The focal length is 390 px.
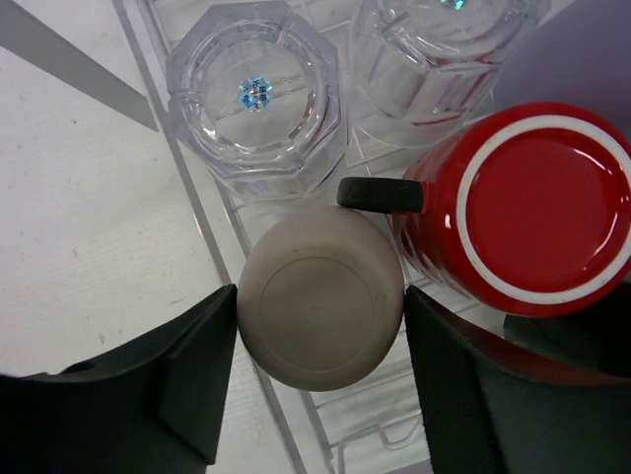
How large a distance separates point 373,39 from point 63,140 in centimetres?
24.2

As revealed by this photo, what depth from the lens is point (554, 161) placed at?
0.461 feet

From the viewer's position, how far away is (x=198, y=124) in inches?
5.68

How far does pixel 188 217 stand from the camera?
275 mm

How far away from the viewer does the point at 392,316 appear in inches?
5.06

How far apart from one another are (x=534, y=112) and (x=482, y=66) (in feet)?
0.086

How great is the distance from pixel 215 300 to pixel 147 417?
0.187 ft

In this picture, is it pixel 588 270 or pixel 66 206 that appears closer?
pixel 588 270

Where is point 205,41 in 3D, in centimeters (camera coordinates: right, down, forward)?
(-4.3, -7.4, 14.1)

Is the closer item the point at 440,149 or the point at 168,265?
the point at 440,149

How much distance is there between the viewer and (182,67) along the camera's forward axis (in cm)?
14.2

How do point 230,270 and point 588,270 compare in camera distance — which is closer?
point 588,270

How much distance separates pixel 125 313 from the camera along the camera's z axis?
0.278 m

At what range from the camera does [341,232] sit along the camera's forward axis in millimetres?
129

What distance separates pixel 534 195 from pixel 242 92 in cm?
11.5

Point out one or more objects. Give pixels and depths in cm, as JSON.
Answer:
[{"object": "upside-down beige tumbler", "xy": [320, 307], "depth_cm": 12.8}, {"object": "rack", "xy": [231, 219], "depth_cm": 27.4}, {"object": "red mug", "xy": [537, 207], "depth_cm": 14.2}]

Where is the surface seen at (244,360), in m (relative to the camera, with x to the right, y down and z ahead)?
(-0.057, 0.084, 0.278)

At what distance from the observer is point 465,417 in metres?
0.085
